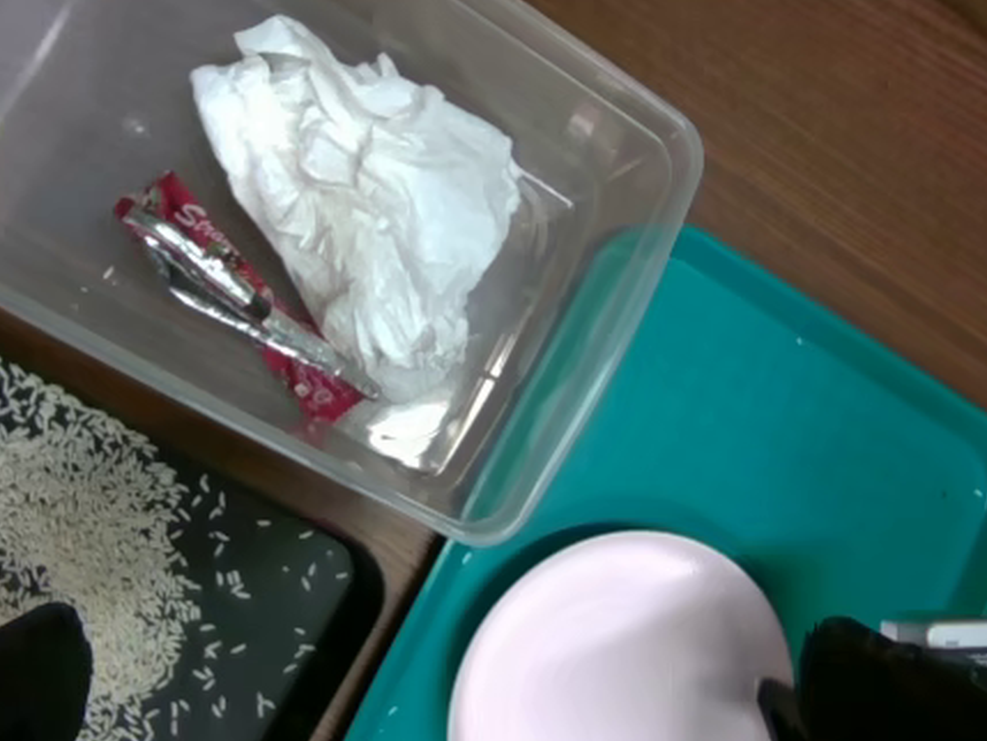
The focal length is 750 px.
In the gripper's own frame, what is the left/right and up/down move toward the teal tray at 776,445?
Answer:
It's 17.9 cm to the right and 13.9 cm down in the gripper's frame.
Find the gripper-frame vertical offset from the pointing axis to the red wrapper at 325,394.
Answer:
It's 8.3 cm down in the gripper's frame.
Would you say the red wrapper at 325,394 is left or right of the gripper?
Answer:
For the red wrapper at 325,394, it's left.
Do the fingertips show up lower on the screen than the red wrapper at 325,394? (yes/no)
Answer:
Yes.
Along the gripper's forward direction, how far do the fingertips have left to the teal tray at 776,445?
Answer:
28.1 cm more.
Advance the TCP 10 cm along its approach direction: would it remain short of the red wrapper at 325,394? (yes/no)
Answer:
yes
